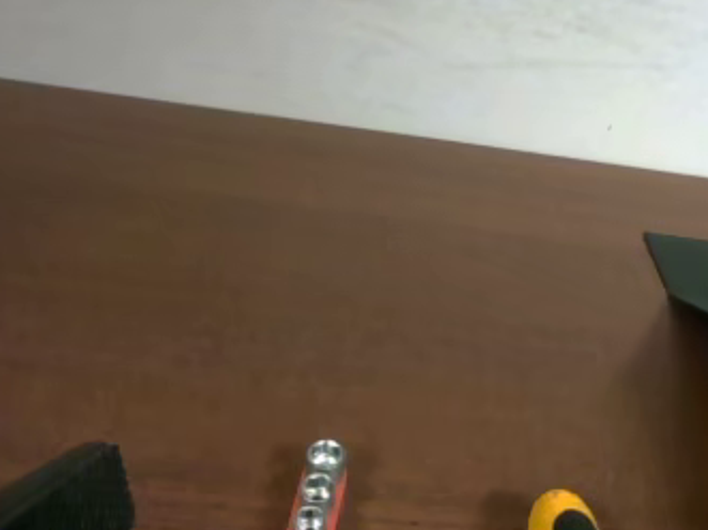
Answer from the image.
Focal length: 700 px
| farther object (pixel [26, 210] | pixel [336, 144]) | pixel [336, 144] |
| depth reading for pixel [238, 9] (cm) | 58.6 |
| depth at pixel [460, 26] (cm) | 56.6 |
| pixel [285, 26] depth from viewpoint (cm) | 58.9 |
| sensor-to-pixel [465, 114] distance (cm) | 60.8 |
